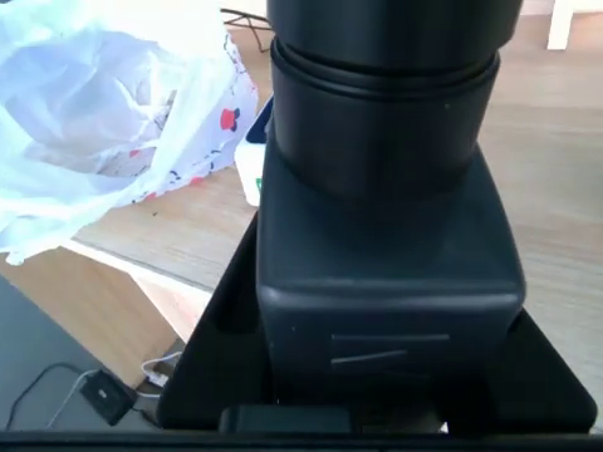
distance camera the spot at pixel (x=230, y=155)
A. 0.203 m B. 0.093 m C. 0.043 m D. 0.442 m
D. 0.442 m
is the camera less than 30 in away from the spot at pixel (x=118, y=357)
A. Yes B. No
B. No
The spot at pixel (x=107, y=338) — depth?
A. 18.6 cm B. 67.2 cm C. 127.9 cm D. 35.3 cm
C. 127.9 cm
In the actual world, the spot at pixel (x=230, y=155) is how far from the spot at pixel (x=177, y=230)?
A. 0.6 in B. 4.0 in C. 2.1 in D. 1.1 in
B. 4.0 in
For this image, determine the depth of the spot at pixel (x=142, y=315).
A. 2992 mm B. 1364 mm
B. 1364 mm
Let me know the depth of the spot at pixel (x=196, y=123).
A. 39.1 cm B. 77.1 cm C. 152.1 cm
A. 39.1 cm
